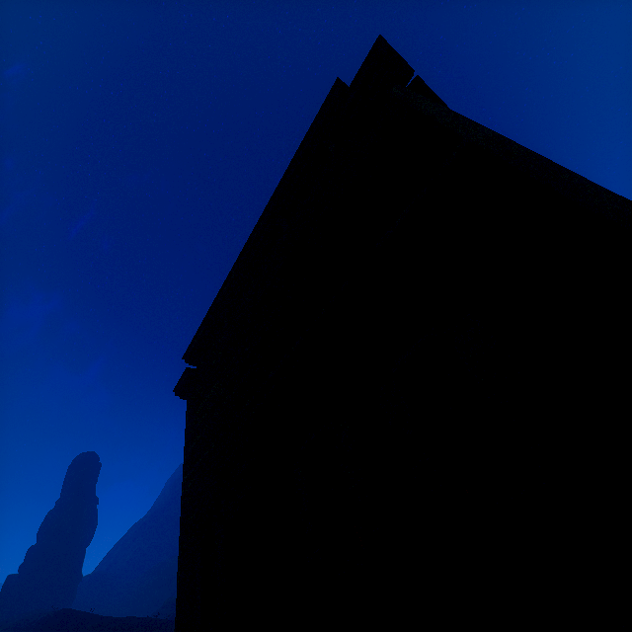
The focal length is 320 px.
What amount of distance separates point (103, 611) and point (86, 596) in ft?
21.5

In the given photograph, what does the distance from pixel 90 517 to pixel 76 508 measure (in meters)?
3.75

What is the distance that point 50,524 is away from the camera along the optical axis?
193 feet

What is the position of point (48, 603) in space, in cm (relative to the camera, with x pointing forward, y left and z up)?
(5197, 4393, -4734)

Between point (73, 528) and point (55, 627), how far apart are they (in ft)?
102

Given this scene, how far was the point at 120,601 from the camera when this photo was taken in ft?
209

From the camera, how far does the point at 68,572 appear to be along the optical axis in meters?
54.9

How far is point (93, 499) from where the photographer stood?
215 feet

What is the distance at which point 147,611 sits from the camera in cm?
5919

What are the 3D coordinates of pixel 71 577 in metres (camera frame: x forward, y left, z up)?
(55.06, 42.59, -45.51)

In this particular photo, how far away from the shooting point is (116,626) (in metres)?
32.1

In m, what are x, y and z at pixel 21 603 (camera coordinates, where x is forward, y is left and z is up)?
(50.19, 46.82, -45.72)

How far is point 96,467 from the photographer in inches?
2736

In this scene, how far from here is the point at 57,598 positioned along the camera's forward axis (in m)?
52.9

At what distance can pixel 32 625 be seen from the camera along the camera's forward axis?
124 feet

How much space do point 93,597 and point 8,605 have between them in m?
19.0
